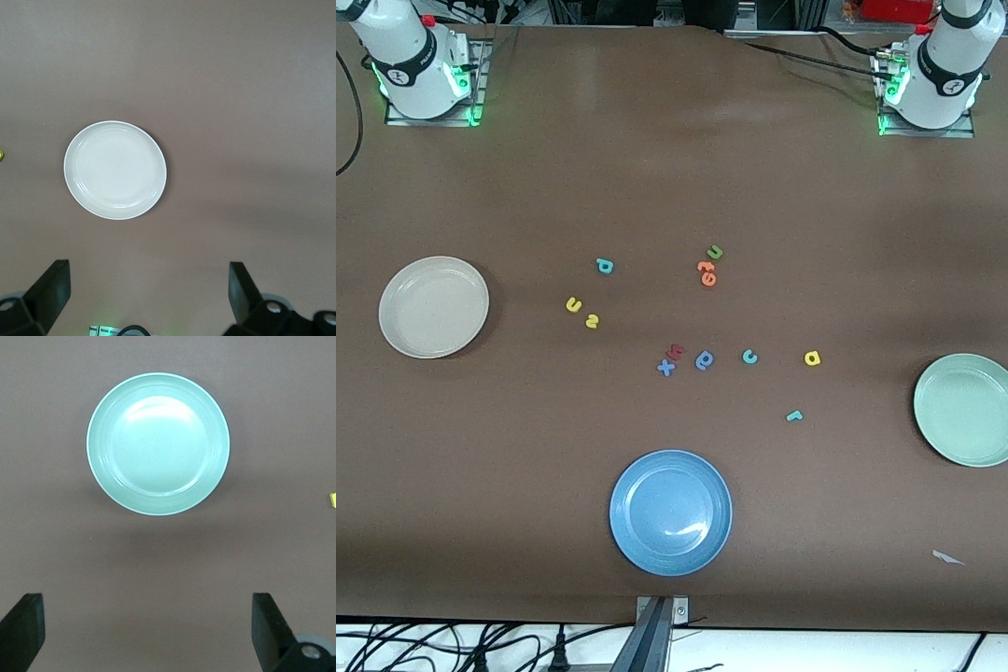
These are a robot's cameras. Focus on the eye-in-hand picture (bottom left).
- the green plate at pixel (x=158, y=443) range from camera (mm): 506
